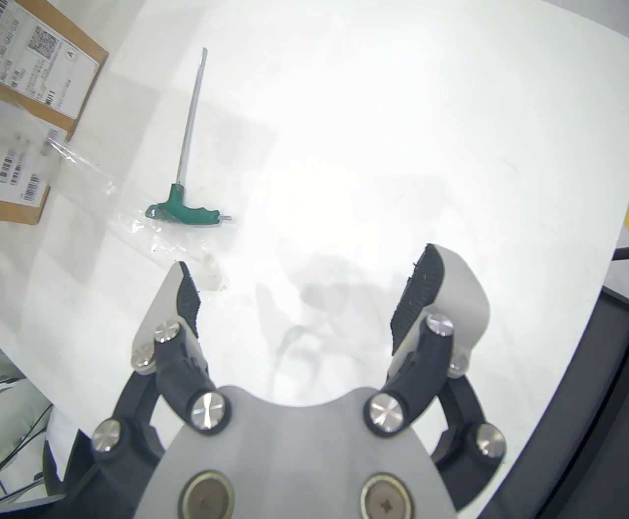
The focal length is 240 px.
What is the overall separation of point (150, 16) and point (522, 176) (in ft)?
1.416

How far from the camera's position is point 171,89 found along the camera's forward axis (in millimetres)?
241

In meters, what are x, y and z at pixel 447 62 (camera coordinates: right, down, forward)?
(0.125, -0.163, 0.187)

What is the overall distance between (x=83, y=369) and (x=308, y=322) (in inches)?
10.37

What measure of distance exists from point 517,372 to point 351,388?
129 millimetres

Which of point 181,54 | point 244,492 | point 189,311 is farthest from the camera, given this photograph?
point 181,54

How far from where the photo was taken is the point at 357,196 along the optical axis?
0.643 ft

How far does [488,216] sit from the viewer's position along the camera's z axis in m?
0.175

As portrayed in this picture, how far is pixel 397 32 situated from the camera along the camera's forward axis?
0.647 feet

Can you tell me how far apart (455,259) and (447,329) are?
29 millimetres

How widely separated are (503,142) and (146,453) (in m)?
0.275

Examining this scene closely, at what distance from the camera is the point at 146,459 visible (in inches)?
2.32

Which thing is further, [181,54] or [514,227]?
[181,54]

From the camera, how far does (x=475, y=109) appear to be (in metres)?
0.181

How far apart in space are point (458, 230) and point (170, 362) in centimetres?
20.1

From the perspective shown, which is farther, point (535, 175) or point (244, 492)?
point (535, 175)

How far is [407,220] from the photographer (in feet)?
0.613

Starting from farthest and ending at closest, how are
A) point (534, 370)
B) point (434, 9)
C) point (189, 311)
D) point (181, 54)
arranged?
point (181, 54) > point (434, 9) > point (534, 370) > point (189, 311)

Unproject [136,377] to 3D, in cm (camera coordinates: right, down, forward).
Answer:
(-5.8, 4.4, 7.8)

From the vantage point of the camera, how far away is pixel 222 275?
21.7 centimetres

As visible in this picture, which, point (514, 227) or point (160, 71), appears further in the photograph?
point (160, 71)

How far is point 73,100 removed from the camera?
0.256m

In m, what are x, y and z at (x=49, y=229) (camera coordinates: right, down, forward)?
(-0.302, -0.026, 0.262)
